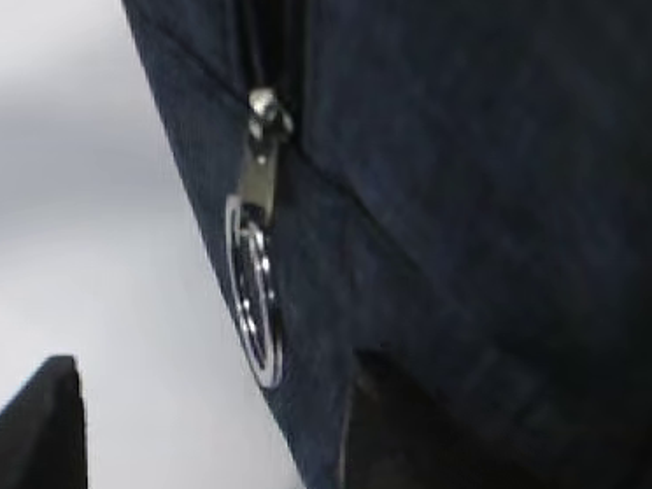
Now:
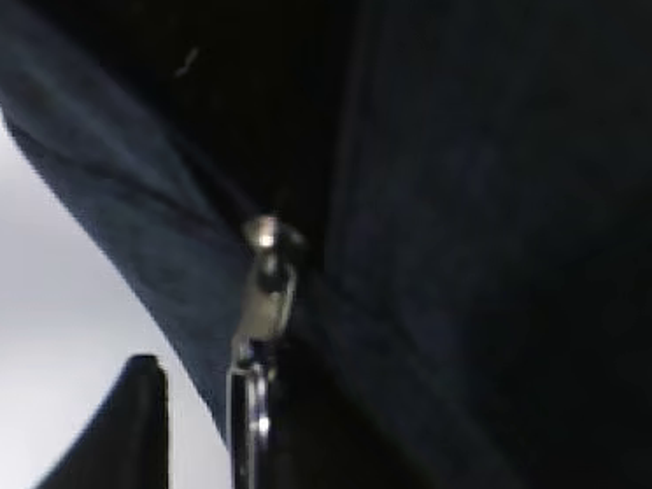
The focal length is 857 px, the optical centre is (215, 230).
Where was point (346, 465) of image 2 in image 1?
on the gripper
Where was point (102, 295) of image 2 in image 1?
[109, 215]
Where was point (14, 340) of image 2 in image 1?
[29, 251]
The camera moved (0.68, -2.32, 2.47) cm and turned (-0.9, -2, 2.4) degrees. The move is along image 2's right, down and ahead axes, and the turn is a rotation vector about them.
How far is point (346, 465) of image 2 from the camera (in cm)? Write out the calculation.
Match in image 1: it moves with the camera, so can't triangulate
Depth: about 8.8 cm
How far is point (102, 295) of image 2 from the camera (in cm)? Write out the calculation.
Match in image 1: (109, 215)
Lens distortion: small
With the camera's turn undone = (109, 215) rotated by (0.9, 2, -2.4) degrees = (138, 205)
Shift in y = 205 - 295 = -90 px
Pixels from centre = 205 - 230 = -25 px
Depth = (focal length * move down - pixels from centre * move ahead) / shift = (857 * (-2.32) - (-25) * 2.47) / (-90) = (-1988.24 - (-61.75)) / (-90) = -1926.49 / (-90) = 21.4 cm
